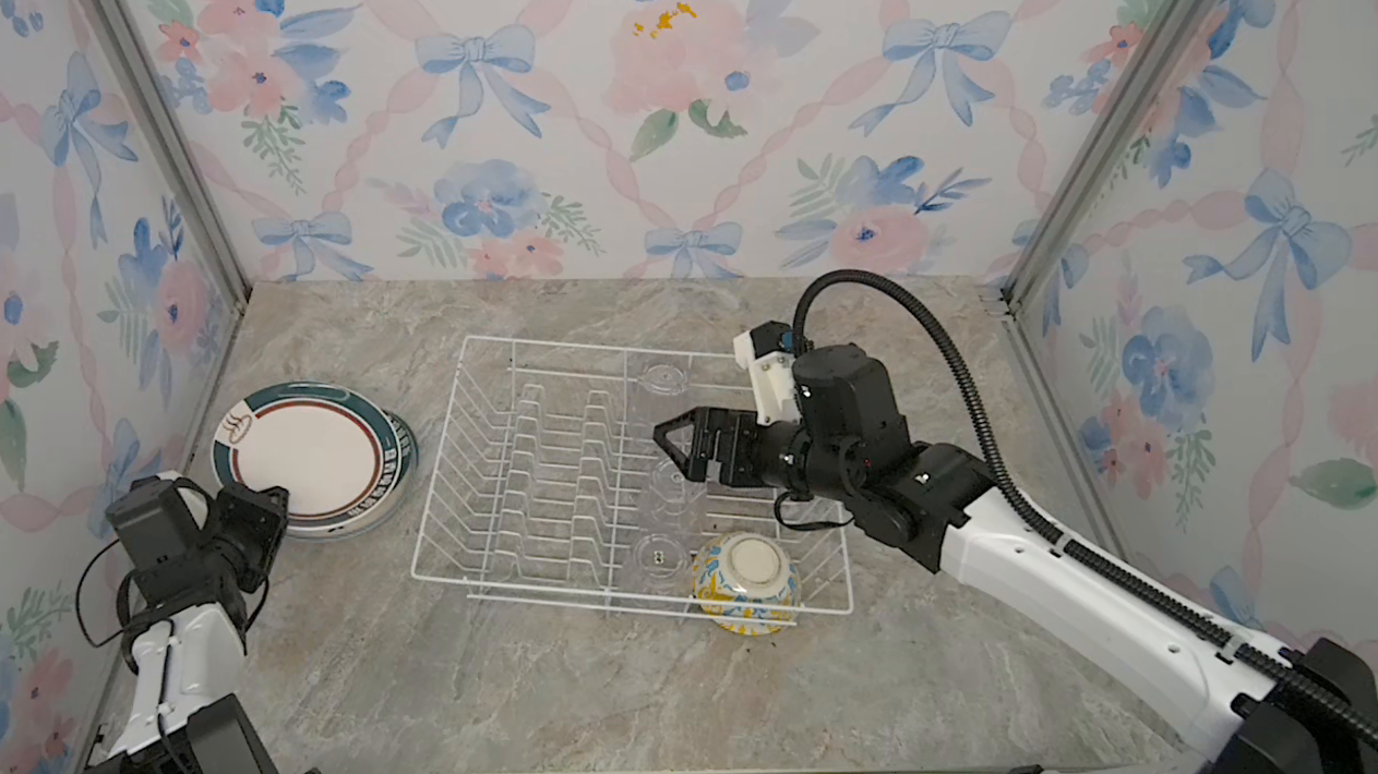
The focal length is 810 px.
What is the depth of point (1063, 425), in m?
1.126
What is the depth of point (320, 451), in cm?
95.2
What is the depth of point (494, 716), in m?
0.847
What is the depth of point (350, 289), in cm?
122.9
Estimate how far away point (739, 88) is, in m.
1.010
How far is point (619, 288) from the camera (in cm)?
123.1
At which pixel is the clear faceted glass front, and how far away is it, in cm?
(659, 559), 83.7 cm
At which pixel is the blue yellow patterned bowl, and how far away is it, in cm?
(747, 582), 85.9 cm
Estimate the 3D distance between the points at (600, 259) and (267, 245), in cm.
49.1
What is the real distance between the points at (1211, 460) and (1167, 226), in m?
0.278
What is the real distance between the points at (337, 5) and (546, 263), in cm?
44.9
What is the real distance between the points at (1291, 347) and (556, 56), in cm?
81.9
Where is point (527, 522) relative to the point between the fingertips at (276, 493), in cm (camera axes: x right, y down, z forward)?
26.7, 4.7, 8.2
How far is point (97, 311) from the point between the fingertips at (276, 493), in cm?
29.9
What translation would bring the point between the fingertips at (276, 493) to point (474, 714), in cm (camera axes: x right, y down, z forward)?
21.9, 22.6, -3.6
